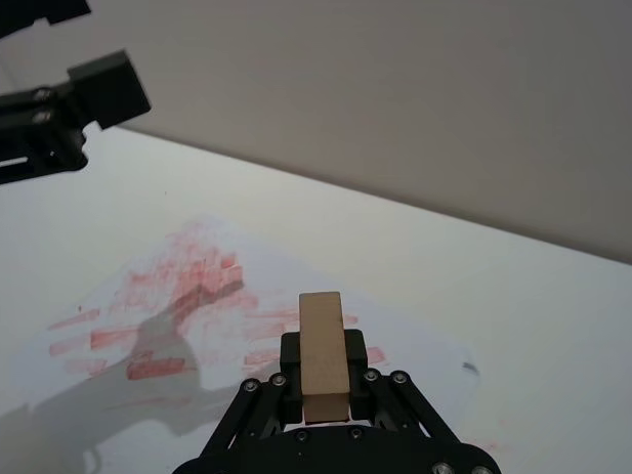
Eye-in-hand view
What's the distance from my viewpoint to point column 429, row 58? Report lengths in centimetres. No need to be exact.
roughly 31 centimetres
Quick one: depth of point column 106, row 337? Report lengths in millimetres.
roughly 322 millimetres
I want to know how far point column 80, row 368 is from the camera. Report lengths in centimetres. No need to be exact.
roughly 31 centimetres
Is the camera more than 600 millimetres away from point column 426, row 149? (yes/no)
no
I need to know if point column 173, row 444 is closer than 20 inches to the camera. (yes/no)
yes
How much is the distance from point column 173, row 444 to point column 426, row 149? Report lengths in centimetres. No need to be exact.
roughly 30 centimetres
